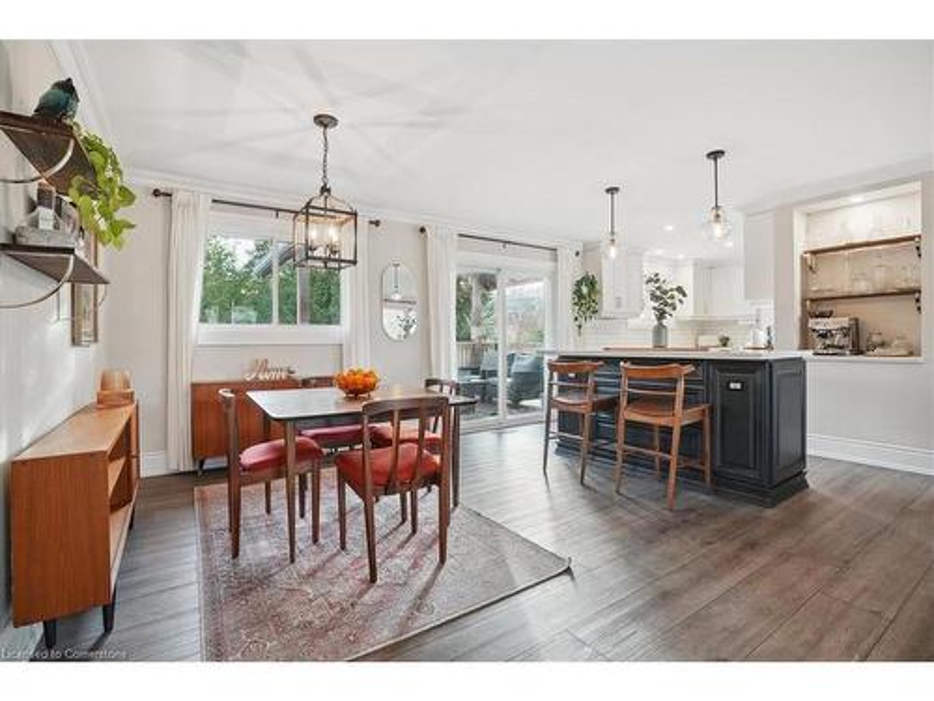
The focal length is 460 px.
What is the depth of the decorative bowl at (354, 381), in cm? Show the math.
Opposite edges: (334, 381), (379, 381)
True span ~ 25.8 cm
Span in the image = 379 - 334 = 45 px
Depth = focal length * true span / span in the image = 460 * 25.8 / 45 = 263.7 cm
